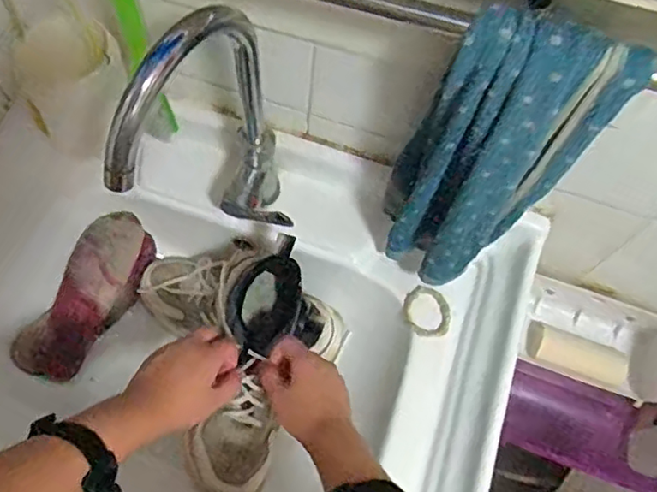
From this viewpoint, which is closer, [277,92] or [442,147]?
[442,147]

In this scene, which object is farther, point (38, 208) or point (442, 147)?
point (38, 208)

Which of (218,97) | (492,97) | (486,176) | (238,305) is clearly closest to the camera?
(492,97)

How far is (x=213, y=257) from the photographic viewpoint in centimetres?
79.4

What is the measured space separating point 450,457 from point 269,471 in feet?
0.629

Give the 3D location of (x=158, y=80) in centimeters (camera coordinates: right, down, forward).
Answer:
(-12.0, -11.7, 41.9)

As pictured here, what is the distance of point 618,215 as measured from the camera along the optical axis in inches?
27.71

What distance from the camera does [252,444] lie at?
2.051 ft

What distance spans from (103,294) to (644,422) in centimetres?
73.7

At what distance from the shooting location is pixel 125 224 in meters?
0.798

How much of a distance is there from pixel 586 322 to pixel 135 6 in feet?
2.380

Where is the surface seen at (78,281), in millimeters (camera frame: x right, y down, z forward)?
(-321, 45, 756)

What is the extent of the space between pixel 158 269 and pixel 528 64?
1.777 ft

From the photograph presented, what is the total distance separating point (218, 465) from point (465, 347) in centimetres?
30.4

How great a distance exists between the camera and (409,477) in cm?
65.5

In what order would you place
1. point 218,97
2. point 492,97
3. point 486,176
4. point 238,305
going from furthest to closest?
point 218,97 → point 238,305 → point 486,176 → point 492,97

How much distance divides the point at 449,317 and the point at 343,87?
0.958 ft

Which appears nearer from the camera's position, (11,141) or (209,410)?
(209,410)

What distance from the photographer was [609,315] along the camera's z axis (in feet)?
2.885

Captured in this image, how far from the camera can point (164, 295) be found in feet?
2.559

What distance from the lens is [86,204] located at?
2.426 feet

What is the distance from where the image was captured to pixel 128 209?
2.618 feet

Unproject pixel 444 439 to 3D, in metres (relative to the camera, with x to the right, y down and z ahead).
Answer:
(0.123, 0.208, 0.667)
